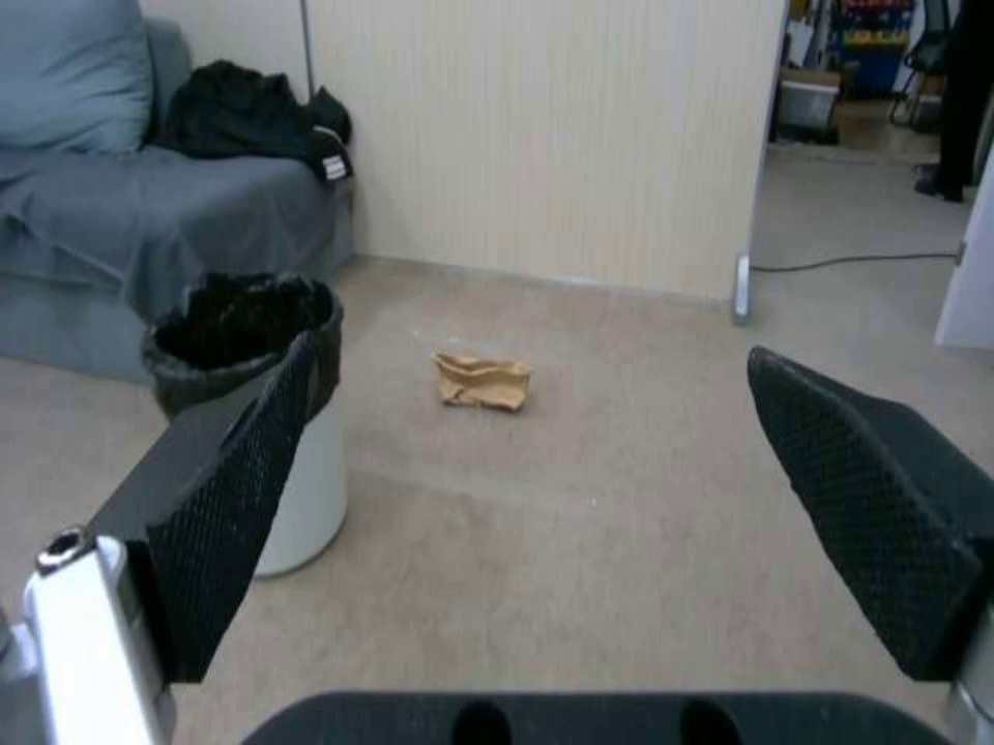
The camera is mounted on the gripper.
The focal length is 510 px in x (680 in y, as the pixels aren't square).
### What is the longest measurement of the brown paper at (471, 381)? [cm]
Around 18.2 cm

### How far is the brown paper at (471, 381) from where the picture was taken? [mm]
Around 1022 mm

